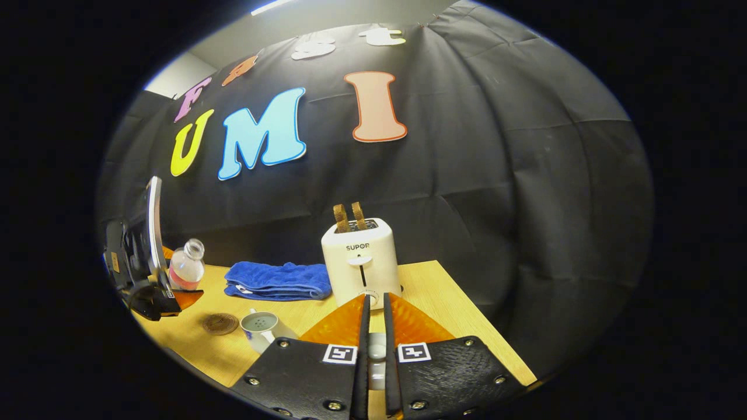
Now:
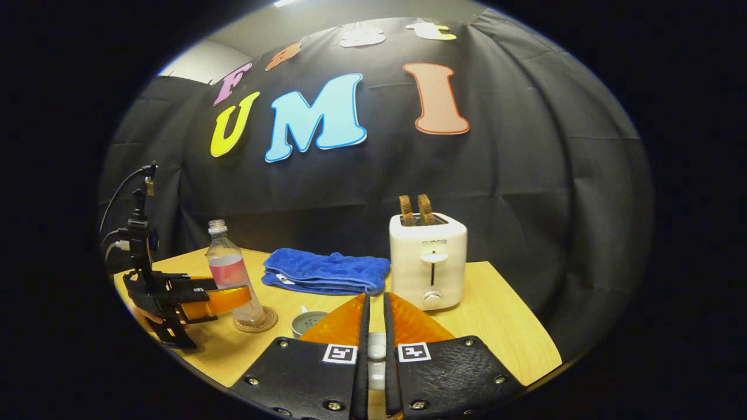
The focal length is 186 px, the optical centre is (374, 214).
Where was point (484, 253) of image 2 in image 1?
[432, 252]
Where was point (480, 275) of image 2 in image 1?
[426, 273]
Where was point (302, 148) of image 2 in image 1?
[250, 165]
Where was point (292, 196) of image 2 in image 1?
[244, 212]
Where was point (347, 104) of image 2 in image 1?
[289, 120]
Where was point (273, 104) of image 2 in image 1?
[225, 121]
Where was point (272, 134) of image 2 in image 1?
[224, 152]
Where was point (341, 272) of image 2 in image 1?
[291, 279]
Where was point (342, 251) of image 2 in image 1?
[294, 260]
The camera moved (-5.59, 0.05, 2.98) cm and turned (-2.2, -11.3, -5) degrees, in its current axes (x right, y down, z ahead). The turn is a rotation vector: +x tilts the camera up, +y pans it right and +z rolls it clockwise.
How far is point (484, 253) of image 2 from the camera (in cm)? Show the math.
Same point in image 1: (432, 252)
Lens distortion: too large to triangulate
Estimated depth ~ 45.4 cm
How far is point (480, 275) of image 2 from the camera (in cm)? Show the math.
Same point in image 1: (426, 273)
Lens distortion: too large to triangulate
Estimated depth ~ 36.9 cm
